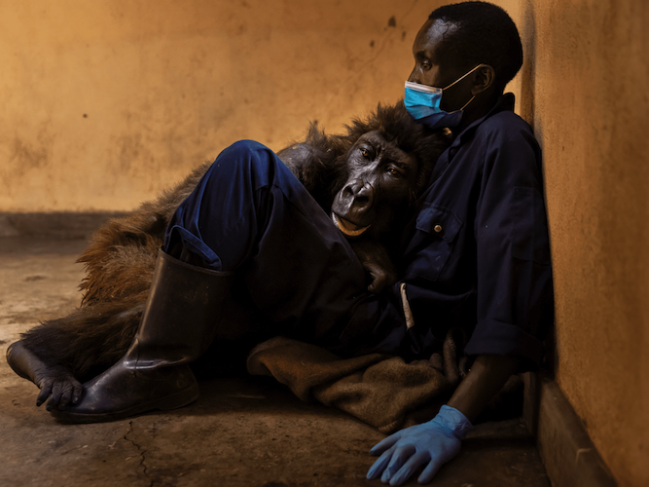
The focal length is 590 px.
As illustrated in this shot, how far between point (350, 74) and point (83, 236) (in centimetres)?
234

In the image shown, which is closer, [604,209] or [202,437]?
[604,209]

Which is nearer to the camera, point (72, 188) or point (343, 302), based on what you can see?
point (343, 302)

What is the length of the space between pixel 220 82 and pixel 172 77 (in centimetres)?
35

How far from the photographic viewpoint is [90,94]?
14.2 feet

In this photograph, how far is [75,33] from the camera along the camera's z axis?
14.0 feet

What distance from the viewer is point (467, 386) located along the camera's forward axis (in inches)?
52.2

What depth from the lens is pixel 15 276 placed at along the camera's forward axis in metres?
3.09

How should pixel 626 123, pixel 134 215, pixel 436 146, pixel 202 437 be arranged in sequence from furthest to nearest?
1. pixel 134 215
2. pixel 436 146
3. pixel 202 437
4. pixel 626 123

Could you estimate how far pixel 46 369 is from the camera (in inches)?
60.1

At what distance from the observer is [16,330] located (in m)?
2.20

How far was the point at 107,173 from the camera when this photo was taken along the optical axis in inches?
174

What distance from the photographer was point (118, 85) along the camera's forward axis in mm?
4334

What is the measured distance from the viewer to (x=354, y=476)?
1234 mm

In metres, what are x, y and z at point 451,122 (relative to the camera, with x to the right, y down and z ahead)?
(0.37, -0.35, 1.71)

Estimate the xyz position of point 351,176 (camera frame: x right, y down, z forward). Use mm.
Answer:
(81, -199, 1747)

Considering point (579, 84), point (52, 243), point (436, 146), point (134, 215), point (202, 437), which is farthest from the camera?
point (52, 243)

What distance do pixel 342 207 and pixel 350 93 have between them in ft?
9.38

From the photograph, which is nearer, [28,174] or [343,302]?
[343,302]

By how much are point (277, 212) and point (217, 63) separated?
3.19 metres

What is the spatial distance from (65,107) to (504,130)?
3803 millimetres

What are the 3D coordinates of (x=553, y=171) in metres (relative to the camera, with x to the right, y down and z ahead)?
(0.52, -0.16, 1.34)

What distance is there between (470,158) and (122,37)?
356 cm
